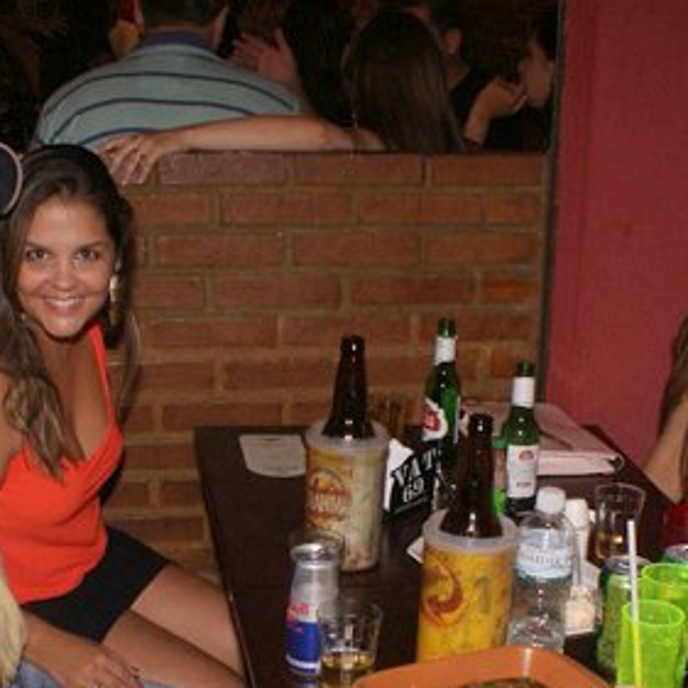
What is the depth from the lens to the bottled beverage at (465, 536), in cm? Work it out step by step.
Opposite edges: (475, 413), (459, 655)
True span across the line of sight ≈ 26.4 cm
Span in pixels = √((475 − 459)² + (655 − 413)²) = 243 px
Focal length ≈ 1450 px
Depth = focal length × true span / span in pixels = 1450 × 26.4 / 243 = 157.5 cm
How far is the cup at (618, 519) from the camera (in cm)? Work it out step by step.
Opposite edges: (608, 482), (601, 567)
True span across the line of sight ≈ 11.6 cm
Span in pixels = √((608 − 601)² + (567 − 482)²) = 85 px
Depth = focal length × true span / span in pixels = 1450 × 11.6 / 85 = 197.9 cm
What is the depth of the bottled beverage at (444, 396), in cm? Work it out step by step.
Opposite edges: (445, 318), (438, 474)
True span across the line of sight ≈ 25.2 cm
Span in pixels = √((445 − 438)² + (474 − 318)²) = 156 px
Depth = focal length × true span / span in pixels = 1450 × 25.2 / 156 = 234.2 cm
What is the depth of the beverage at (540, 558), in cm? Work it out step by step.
Opposite edges: (548, 486), (536, 647)
True span across the line of sight ≈ 18.7 cm
Span in pixels = √((548 − 536)² + (647 − 486)²) = 161 px
Depth = focal length × true span / span in pixels = 1450 × 18.7 / 161 = 168.4 cm
